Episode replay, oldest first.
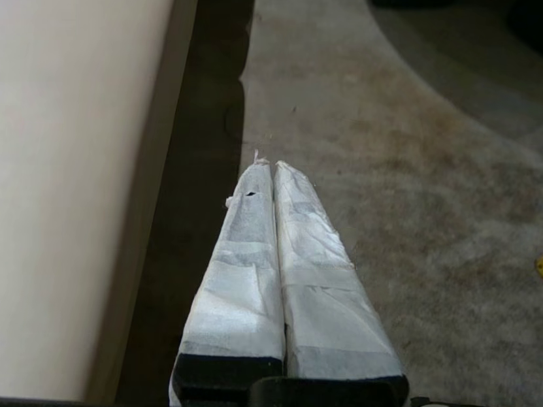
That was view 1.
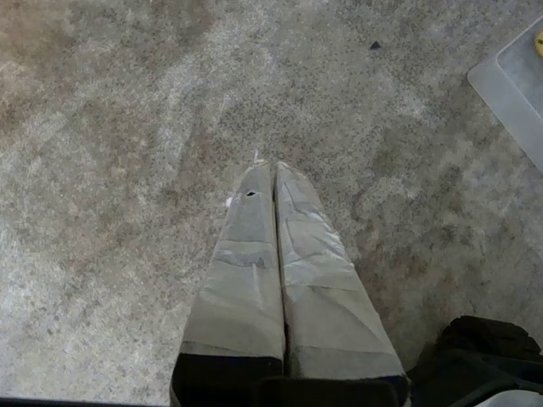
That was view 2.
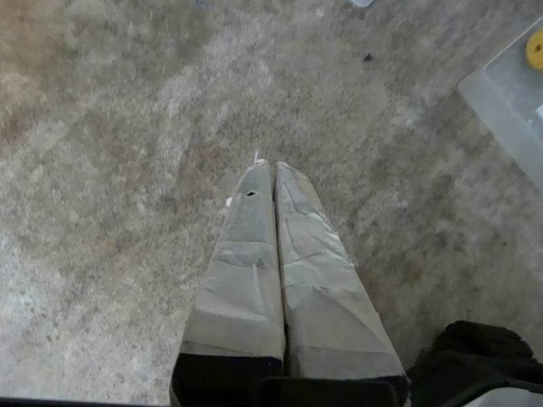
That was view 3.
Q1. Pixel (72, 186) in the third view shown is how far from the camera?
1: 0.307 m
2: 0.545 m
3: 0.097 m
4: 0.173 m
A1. 2

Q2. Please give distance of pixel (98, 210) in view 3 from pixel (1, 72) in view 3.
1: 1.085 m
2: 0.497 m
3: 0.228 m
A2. 3

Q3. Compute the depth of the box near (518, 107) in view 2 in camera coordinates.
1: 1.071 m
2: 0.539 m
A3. 2

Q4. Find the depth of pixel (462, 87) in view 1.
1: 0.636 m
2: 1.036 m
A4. 2

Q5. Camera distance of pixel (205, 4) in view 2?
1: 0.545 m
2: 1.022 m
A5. 1

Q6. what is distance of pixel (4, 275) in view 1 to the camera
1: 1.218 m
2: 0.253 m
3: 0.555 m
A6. 2

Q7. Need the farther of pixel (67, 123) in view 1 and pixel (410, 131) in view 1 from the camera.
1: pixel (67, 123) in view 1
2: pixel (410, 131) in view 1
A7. 2

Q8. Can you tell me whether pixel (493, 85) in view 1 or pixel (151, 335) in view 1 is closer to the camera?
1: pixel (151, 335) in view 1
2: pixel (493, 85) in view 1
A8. 1

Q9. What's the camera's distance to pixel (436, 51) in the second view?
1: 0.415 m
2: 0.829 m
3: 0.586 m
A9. 3

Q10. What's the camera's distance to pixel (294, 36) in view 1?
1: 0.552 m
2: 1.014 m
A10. 2

